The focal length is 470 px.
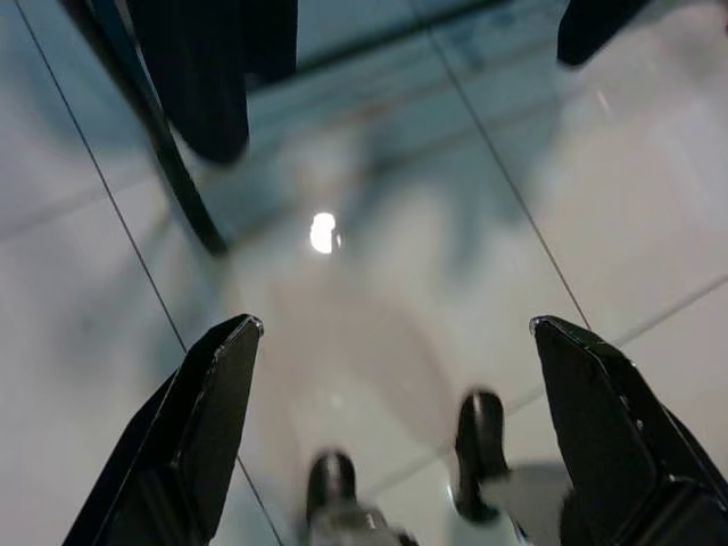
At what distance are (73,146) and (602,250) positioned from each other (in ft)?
2.81

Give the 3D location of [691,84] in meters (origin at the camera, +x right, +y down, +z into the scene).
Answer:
(0.608, -0.350, 0.868)

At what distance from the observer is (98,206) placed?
678mm

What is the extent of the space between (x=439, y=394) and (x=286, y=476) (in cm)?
24.5

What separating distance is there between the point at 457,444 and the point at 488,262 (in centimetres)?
28.6

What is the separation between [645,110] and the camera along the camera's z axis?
84.7 centimetres

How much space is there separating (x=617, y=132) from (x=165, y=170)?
2.532ft

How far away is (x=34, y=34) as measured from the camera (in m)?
0.72

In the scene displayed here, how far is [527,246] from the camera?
77.1cm

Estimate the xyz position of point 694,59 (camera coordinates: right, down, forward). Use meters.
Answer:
(0.621, -0.401, 0.878)

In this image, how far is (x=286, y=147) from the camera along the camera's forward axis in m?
0.77

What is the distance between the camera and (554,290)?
29.94 inches

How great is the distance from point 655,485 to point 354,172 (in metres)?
0.74

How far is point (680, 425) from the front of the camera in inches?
2.90

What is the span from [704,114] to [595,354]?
1.02 m

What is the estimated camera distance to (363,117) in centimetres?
79.8

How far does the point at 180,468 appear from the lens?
0.07 metres

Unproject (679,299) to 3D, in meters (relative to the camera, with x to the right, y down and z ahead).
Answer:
(0.539, 0.049, 0.797)
